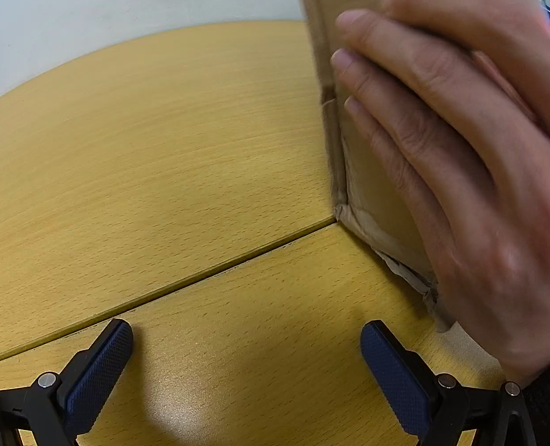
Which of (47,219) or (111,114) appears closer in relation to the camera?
(47,219)

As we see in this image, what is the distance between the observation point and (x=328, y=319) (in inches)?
4.87

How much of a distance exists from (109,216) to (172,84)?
22.2 cm

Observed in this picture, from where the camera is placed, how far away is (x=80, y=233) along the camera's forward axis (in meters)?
0.136

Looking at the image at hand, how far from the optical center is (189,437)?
0.082 metres

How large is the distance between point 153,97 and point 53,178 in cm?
14.9

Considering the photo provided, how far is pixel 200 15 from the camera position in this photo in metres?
0.623

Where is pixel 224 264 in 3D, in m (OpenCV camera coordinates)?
(-0.025, 0.021, 0.135)

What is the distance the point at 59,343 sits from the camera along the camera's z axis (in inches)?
3.69

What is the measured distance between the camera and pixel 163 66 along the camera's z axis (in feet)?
1.131

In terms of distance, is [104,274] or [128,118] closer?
[104,274]

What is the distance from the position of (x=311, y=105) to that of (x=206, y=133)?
0.119m

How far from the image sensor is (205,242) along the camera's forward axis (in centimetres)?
14.0

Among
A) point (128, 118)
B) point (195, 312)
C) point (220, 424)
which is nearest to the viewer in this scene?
point (220, 424)

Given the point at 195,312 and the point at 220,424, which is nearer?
the point at 220,424

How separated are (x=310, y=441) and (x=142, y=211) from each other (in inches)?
6.01

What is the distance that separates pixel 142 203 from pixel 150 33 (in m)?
0.737

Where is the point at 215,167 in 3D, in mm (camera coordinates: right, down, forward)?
(-40, -38, 182)

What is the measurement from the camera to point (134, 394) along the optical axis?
0.297 feet

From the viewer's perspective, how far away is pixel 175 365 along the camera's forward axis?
102 millimetres

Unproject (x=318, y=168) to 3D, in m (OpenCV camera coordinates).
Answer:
(0.032, -0.040, 0.194)

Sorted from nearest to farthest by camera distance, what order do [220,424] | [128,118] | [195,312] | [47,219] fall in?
[220,424] → [195,312] → [47,219] → [128,118]

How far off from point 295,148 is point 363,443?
197 mm
